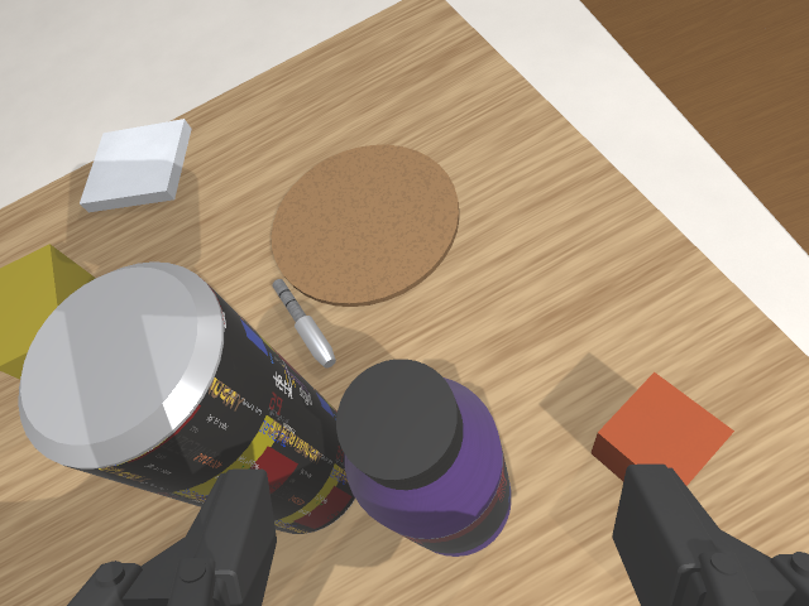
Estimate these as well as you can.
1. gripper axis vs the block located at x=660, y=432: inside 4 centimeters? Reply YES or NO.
NO
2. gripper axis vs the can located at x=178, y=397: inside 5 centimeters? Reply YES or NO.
NO
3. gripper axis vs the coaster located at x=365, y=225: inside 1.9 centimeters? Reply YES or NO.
NO
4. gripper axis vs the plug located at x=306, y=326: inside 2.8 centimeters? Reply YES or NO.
NO
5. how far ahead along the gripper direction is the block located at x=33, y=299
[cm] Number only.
14.6
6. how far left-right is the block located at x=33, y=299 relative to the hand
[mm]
left: 186
